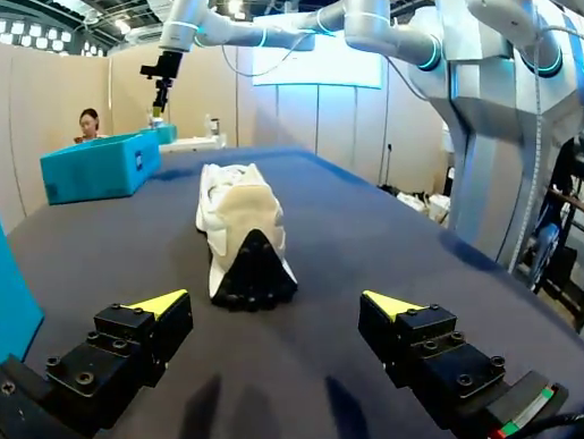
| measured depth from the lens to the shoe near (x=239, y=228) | 201 mm |
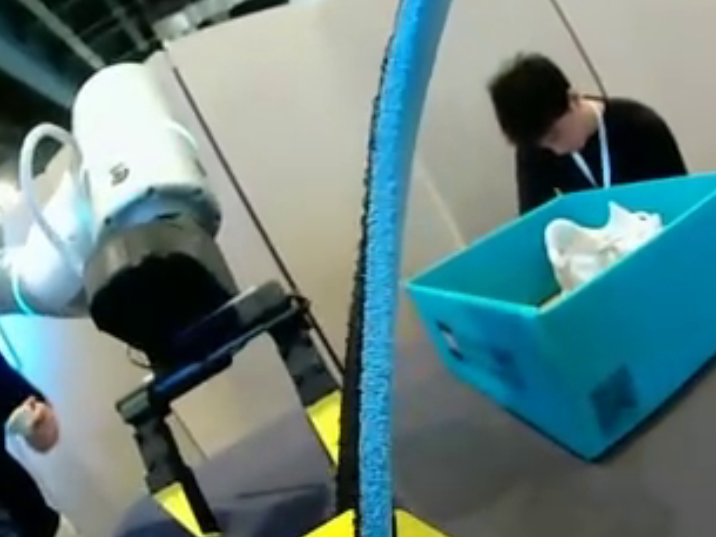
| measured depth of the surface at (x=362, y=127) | 1780 mm |
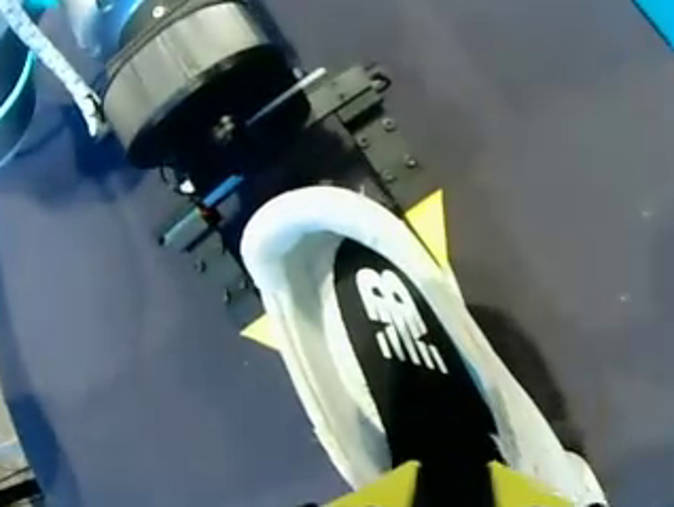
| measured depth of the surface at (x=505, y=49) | 260 mm |
